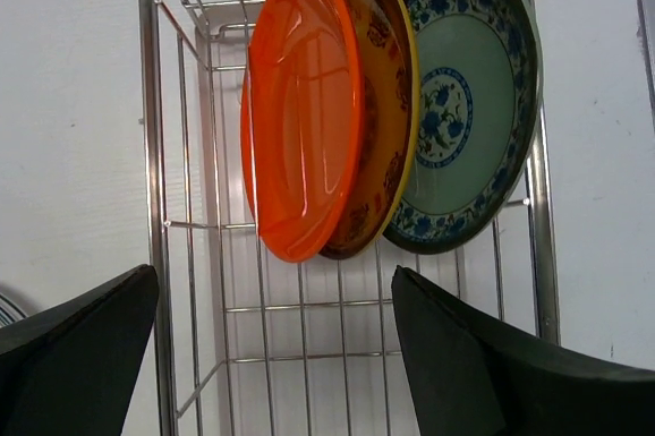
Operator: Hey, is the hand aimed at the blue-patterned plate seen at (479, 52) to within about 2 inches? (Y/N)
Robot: N
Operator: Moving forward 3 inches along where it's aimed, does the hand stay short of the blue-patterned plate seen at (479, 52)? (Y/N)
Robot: Y
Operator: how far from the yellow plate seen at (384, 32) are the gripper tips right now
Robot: around 5.3 inches
